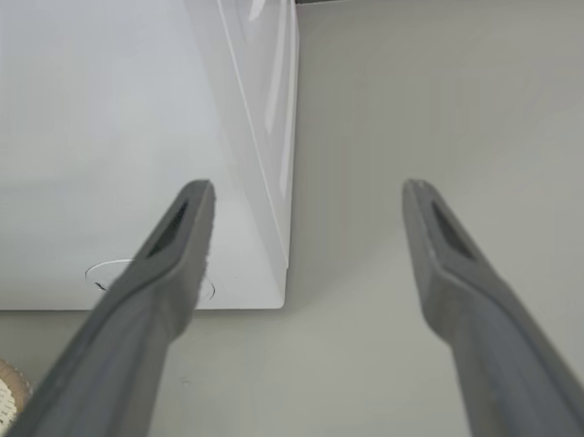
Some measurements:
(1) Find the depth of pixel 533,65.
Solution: ~66.1 cm
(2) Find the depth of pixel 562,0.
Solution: ~73.1 cm
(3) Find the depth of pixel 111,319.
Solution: ~7.9 cm
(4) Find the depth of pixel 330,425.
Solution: ~45.3 cm
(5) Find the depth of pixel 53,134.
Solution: ~27.6 cm
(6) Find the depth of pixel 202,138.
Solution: ~27.6 cm
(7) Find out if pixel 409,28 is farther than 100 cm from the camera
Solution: Nope
